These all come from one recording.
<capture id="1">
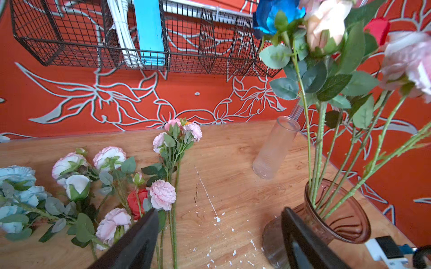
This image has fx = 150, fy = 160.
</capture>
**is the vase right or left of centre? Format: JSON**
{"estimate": "right"}

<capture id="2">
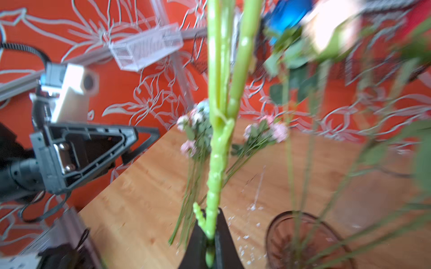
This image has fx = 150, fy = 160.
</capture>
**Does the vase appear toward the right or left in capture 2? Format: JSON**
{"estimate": "right"}

